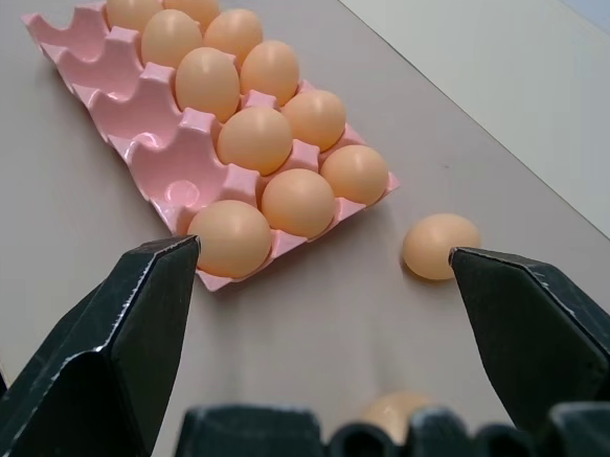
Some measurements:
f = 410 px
Of the point at x=574, y=364 and the point at x=86, y=182, is the latter farther from the camera? True or false? -> true
How long would a straight line from the point at x=128, y=281 to the point at x=293, y=232 be? A rough figure will do. -> About 15cm, straight-line.
So how far is the point at x=191, y=51 from the point at x=410, y=88? A rough figure will do. -> roughly 20cm
Along the viewing direction, how far away is the point at x=128, y=281? A rough figure will do. -> Depth: 7cm.
how far between the point at x=170, y=54 and the point at x=574, y=364
A rough figure will do. -> roughly 26cm
I want the one farther from the camera, the point at x=293, y=232 or the point at x=410, y=88. -> The more distant is the point at x=410, y=88.
